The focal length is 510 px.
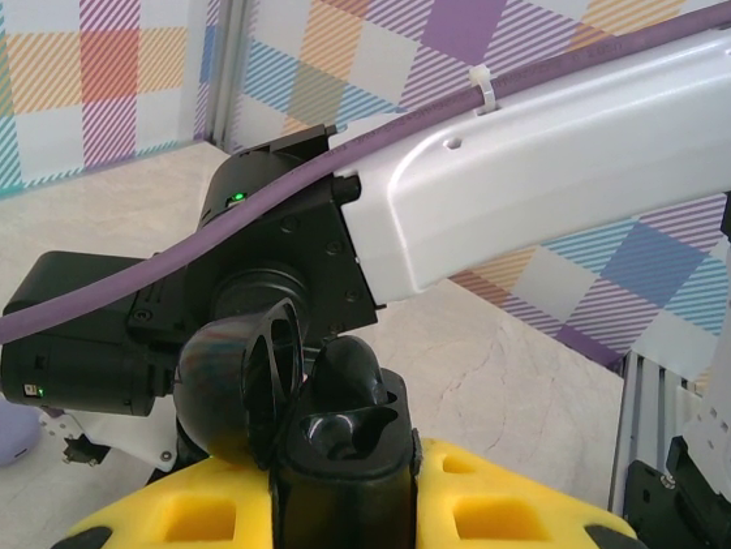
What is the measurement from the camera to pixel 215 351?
0.075 metres

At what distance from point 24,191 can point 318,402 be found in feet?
2.177

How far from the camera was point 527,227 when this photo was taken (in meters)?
0.188

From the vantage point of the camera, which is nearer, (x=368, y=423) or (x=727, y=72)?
(x=368, y=423)

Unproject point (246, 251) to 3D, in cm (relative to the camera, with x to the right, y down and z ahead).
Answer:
(-4.0, -0.8, 17.1)

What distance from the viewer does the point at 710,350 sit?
673mm

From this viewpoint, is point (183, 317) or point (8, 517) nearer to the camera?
point (183, 317)

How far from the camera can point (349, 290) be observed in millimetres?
185

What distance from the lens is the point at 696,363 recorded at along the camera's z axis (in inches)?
27.03

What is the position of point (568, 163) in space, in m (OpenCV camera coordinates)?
(0.069, -0.037, 0.175)

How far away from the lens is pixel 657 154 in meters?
0.177

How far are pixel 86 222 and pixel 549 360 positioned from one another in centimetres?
57.9

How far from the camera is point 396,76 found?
721mm

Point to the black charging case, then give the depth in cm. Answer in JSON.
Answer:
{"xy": [347, 466], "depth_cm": 7.3}

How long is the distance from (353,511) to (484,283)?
73.2cm

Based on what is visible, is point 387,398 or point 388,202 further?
point 388,202

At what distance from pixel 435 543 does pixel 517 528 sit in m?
0.014

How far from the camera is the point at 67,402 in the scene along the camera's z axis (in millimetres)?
210
